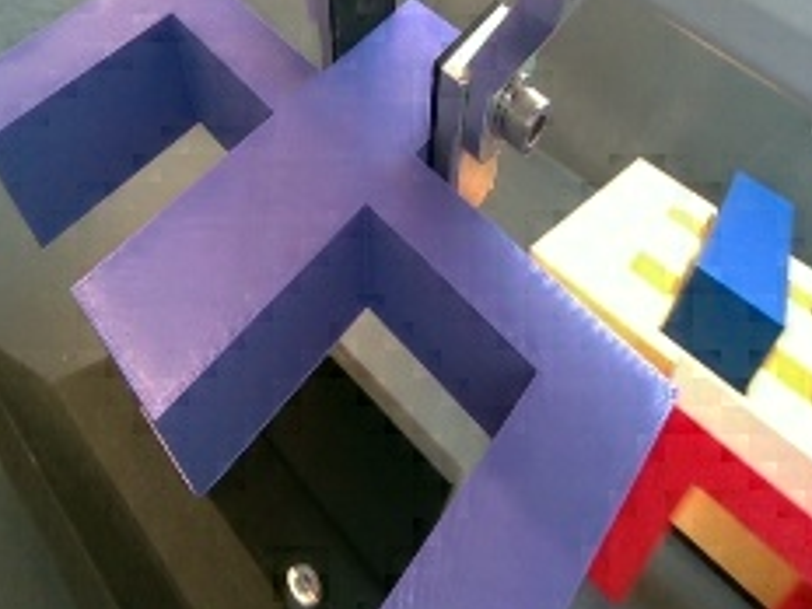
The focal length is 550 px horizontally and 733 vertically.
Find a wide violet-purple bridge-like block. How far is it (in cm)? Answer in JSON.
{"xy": [323, 208], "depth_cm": 12.0}
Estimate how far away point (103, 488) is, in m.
0.159
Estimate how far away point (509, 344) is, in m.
0.107
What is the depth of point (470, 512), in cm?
9.2
